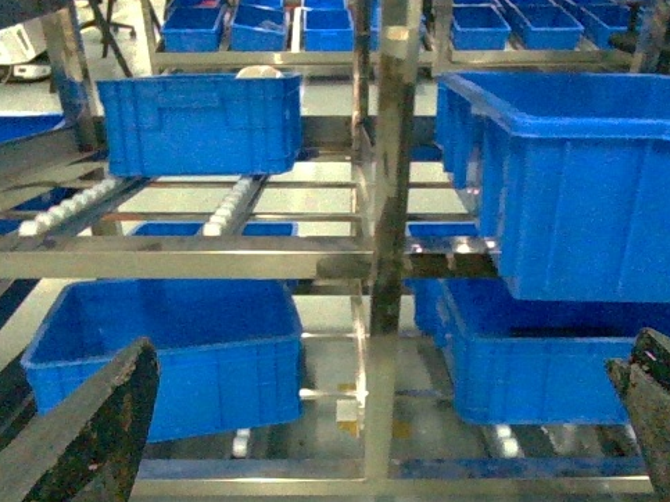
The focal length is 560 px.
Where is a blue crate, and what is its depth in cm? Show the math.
Pixel: (203, 386)
Edge pixels: (21, 361), (298, 361)
Span in pixels = 298 − 21 = 277 px
True span ≈ 41.7 cm
Distance from the camera = focal length × true span ÷ span in pixels = 560 × 41.7 ÷ 277 = 84.3 cm
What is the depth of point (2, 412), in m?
0.983
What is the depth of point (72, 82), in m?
1.226
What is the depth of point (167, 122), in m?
0.921
